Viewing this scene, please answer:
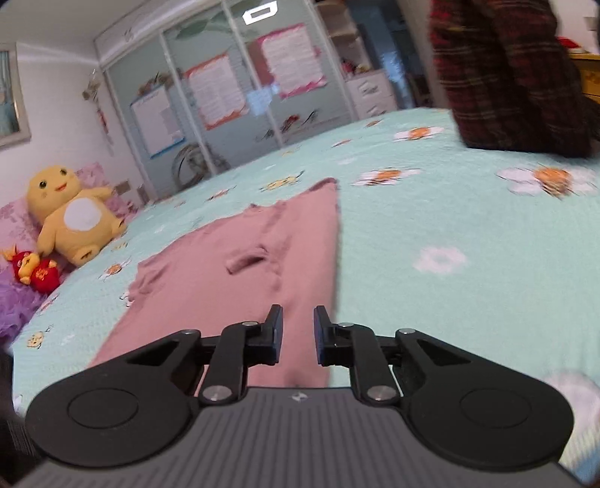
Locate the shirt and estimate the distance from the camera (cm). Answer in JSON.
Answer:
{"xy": [240, 285], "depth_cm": 35.2}

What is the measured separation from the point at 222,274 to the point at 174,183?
2.425 m

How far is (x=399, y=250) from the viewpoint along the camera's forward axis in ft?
0.968

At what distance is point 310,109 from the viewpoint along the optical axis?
86.57 inches

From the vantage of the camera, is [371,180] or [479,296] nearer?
[479,296]

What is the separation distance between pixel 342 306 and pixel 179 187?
2.611 m

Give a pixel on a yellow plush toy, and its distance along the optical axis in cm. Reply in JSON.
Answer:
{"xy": [71, 218], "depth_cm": 103.5}

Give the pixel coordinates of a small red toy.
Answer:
[38, 272]

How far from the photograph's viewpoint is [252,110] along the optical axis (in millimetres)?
2205

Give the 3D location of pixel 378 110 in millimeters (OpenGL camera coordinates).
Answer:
(667, 1175, -2187)

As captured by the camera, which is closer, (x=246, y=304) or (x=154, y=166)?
(x=246, y=304)

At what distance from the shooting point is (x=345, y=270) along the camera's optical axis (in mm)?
303

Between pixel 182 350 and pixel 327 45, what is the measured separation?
8.357ft

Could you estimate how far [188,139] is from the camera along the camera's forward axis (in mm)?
2287

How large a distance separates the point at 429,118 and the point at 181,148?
7.096 ft

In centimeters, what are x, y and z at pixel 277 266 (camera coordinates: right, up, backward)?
(-3.1, -2.6, -35.2)

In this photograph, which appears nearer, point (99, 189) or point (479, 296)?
point (479, 296)

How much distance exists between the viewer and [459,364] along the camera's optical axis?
68mm

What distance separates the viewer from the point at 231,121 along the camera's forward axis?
88.54 inches

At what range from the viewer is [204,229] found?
2.075ft
